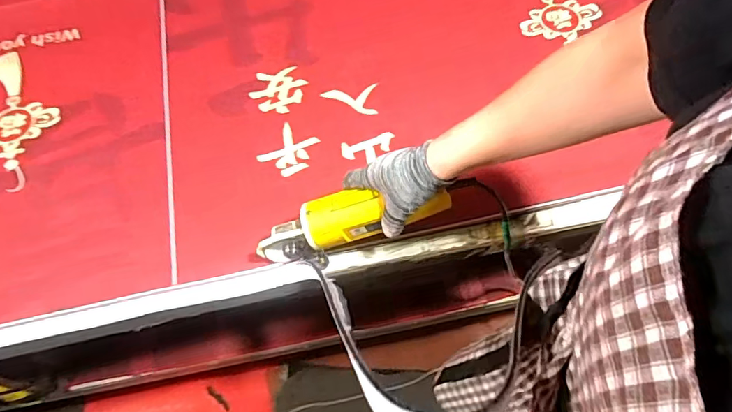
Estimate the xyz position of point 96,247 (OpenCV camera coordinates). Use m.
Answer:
(-0.362, 0.056, 0.674)

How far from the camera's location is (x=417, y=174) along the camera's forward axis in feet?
1.645

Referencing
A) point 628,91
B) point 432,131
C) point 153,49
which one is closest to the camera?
point 628,91

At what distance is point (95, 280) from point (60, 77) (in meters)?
0.365

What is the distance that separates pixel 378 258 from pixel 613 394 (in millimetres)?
452

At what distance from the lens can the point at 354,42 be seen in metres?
0.825

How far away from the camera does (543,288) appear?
0.530 meters

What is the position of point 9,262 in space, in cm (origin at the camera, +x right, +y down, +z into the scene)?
(-47.4, 7.5, 66.5)

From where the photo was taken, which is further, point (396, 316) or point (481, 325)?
point (481, 325)

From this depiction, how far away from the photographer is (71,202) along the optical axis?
2.295 feet

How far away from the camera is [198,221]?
68.4cm

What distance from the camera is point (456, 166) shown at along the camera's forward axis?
481 millimetres

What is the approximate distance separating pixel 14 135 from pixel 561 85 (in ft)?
2.552

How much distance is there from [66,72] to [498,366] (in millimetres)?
786

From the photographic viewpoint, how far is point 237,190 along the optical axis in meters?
0.702

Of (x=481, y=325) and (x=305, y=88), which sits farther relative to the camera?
(x=481, y=325)

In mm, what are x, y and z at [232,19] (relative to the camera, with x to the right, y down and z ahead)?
(-223, -312, 840)

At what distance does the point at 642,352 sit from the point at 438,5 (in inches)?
30.49

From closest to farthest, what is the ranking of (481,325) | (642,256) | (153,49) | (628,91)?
(642,256) → (628,91) → (153,49) → (481,325)

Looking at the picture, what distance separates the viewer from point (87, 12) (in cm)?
86.5

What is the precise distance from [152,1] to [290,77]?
305 mm

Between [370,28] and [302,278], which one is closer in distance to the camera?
[302,278]

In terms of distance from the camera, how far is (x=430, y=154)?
1.627 ft
